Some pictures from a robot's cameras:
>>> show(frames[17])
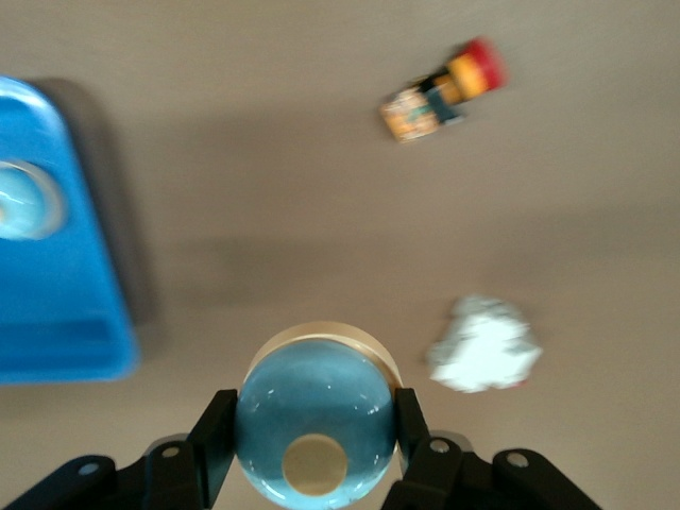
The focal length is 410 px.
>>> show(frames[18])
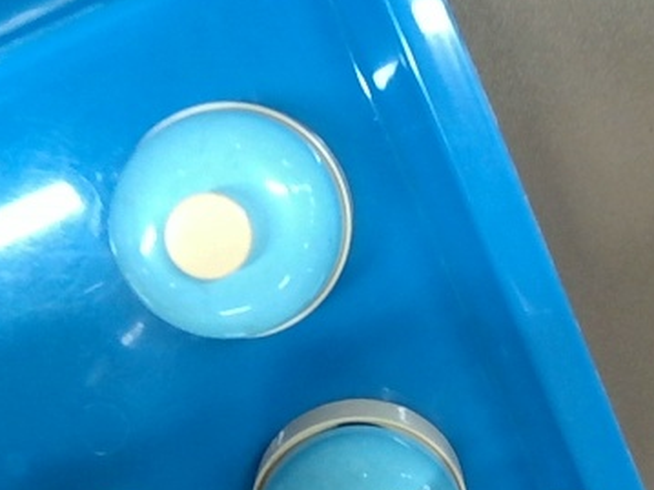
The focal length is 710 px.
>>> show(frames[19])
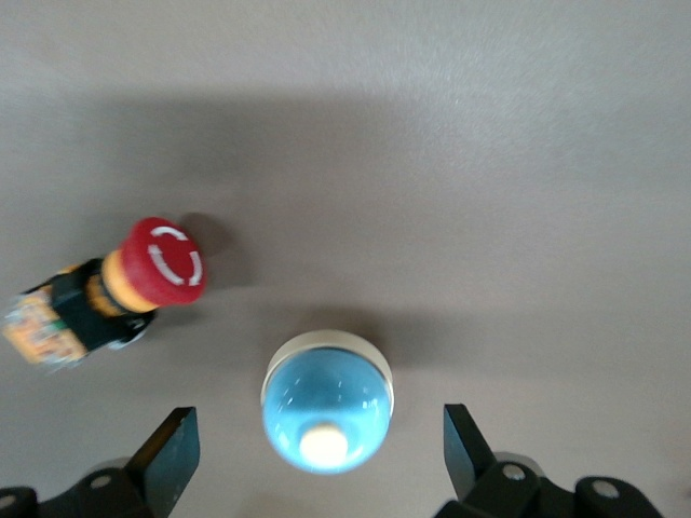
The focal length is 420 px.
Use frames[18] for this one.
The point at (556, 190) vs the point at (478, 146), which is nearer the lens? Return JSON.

{"value": "point at (478, 146)"}

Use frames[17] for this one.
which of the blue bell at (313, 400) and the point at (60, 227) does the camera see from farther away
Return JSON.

{"value": "point at (60, 227)"}

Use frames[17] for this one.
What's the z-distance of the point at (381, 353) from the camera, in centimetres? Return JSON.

{"value_cm": 15.3}

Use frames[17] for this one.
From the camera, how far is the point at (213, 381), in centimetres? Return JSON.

{"value_cm": 41.6}

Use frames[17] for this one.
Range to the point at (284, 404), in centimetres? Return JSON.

{"value_cm": 13.0}

